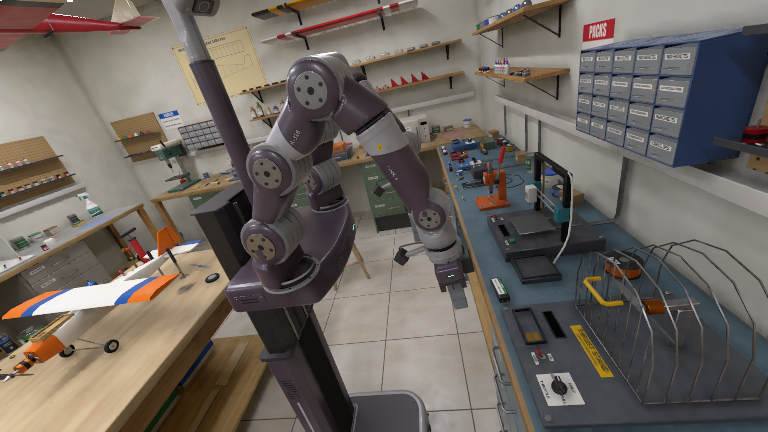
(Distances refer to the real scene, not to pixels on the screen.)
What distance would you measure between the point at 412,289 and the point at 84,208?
3.655 meters

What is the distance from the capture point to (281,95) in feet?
10.907

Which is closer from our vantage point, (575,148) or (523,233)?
(523,233)

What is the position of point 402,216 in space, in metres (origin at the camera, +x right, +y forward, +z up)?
(0.205, 3.323, -0.006)

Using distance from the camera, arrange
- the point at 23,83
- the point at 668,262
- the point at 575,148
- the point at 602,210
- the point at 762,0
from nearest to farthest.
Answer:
the point at 762,0
the point at 668,262
the point at 602,210
the point at 575,148
the point at 23,83

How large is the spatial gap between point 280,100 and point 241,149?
2.783m

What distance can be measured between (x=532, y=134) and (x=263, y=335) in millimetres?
1905

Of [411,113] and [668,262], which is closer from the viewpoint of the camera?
[668,262]

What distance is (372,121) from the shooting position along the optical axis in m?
0.459

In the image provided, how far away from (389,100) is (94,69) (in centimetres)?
331.4

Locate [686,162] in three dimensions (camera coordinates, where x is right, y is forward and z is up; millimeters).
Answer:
(708, 703, 125)

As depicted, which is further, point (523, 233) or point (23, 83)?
point (23, 83)

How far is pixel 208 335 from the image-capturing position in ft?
4.484

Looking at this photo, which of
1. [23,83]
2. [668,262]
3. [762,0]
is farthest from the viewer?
[23,83]

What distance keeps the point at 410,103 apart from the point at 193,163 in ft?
9.140

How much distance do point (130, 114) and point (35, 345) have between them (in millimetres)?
3476

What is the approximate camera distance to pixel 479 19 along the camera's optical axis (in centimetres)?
282.9

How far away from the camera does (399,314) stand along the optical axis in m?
2.215

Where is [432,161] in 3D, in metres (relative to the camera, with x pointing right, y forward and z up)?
(0.570, 3.527, 0.640)

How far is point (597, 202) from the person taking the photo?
4.296ft

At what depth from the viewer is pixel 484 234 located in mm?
1321

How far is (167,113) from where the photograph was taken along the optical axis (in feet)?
11.521

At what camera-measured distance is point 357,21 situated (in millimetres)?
2907
